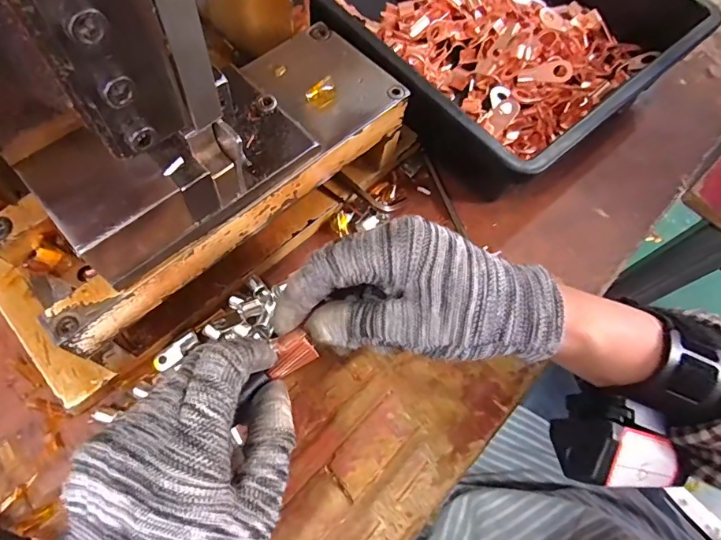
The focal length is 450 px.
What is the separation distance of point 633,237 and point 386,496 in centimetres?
26.2

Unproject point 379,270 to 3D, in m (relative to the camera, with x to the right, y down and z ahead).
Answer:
(0.008, 0.000, 0.209)

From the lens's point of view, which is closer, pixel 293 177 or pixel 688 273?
pixel 293 177

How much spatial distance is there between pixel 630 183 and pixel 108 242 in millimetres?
383

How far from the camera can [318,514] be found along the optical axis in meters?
0.253

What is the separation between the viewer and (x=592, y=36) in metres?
0.407

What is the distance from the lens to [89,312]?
0.202 meters

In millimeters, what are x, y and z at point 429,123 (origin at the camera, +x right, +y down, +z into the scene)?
(49, -108, 332)

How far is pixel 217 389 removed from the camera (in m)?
0.166

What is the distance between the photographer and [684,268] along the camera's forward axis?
0.450m

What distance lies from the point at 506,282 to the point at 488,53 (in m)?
0.273

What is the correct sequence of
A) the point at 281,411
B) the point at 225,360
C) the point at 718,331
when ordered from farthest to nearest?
1. the point at 718,331
2. the point at 281,411
3. the point at 225,360

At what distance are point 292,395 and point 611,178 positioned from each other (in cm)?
30.7

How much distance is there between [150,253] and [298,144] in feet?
0.321

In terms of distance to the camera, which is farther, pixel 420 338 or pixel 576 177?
pixel 576 177

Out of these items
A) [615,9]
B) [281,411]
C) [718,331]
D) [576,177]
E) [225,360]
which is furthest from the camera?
[615,9]

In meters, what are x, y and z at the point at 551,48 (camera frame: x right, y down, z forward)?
(0.157, -0.185, 0.386)

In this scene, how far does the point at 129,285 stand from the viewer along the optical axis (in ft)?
0.680

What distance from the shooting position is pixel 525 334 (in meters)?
0.207

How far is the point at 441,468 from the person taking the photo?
0.271m

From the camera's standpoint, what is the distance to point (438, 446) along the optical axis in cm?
27.6

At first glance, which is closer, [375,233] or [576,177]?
[375,233]

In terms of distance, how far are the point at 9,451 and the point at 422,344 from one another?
0.821ft
